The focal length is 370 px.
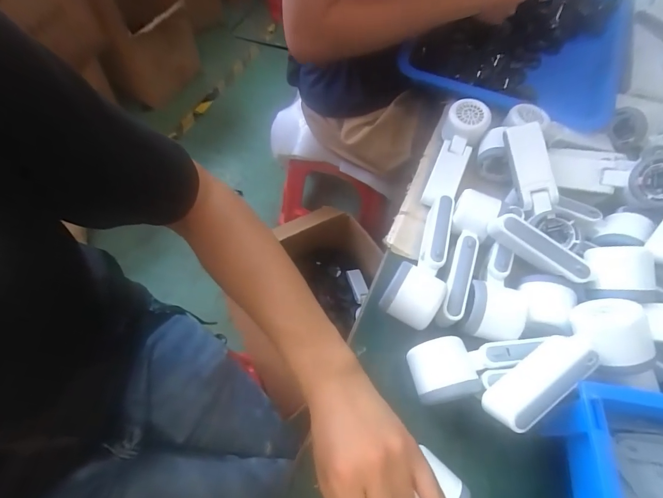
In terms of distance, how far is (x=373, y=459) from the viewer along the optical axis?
0.259m

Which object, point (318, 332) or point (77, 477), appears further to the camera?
point (77, 477)

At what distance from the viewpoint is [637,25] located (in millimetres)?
624

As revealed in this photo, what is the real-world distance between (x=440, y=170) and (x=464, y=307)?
0.195 m

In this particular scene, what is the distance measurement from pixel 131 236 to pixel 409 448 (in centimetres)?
119.4

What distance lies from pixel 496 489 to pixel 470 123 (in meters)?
0.420

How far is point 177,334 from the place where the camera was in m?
0.485

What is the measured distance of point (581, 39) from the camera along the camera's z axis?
0.643m

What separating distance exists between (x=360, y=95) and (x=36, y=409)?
637 mm

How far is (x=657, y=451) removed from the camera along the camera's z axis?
31.8 cm

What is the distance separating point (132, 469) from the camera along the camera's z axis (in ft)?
1.346

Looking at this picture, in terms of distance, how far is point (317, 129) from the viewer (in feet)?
2.539

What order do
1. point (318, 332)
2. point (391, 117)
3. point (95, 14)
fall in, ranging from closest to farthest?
point (318, 332)
point (391, 117)
point (95, 14)

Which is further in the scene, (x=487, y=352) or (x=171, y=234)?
(x=171, y=234)

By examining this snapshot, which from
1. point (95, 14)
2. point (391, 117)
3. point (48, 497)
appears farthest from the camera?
point (95, 14)

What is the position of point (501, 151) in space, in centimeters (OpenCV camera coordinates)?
(21.6, -12.4, 47.2)

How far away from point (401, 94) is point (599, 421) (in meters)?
0.547

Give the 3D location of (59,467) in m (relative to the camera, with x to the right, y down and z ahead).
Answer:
(-0.287, 0.231, 0.392)

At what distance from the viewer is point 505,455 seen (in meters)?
0.353

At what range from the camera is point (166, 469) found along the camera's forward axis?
41.8 centimetres

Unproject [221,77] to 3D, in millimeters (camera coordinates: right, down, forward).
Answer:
(-417, -648, 1405)

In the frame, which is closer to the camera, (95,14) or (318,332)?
(318,332)

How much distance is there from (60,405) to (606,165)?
0.678 metres
